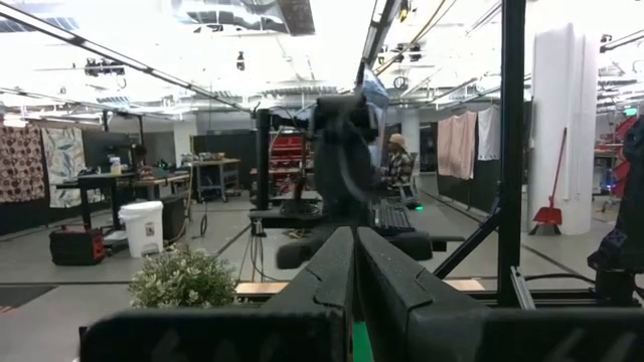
The photo places the spot at pixel 561,209 at a depth of 12 feet.
The distance between the lens and the spot at pixel 176,202 is 14 feet.
The spot at pixel 609,115 sits 15 feet from the camera.
In this image, the depth of the spot at pixel 71,61 is roughly 16 feet.
Of the two, the spot at pixel 545,163 and the spot at pixel 403,116, the one nearest the camera is the spot at pixel 545,163.
Looking through the camera, the spot at pixel 392,225 is about 4 feet away.
